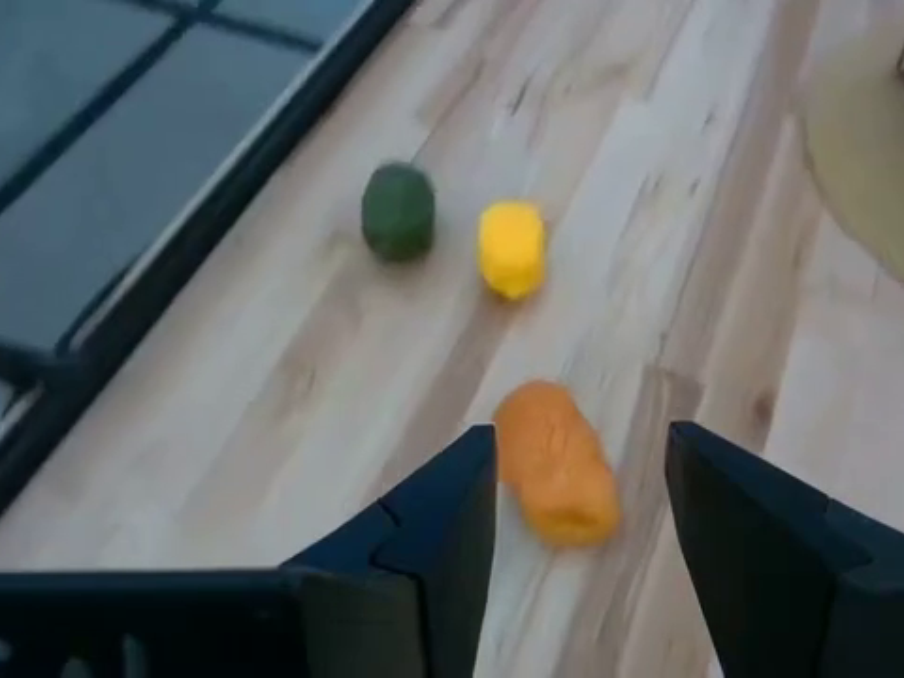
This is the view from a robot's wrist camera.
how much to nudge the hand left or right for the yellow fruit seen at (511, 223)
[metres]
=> left by 0.020
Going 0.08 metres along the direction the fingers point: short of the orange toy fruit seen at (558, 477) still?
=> Yep
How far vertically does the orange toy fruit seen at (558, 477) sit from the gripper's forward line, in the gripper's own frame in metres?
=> down by 0.113
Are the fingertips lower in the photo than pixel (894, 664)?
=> Nope
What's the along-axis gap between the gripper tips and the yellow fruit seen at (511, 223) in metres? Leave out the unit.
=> 0.303
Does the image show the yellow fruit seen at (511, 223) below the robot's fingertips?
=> Nope
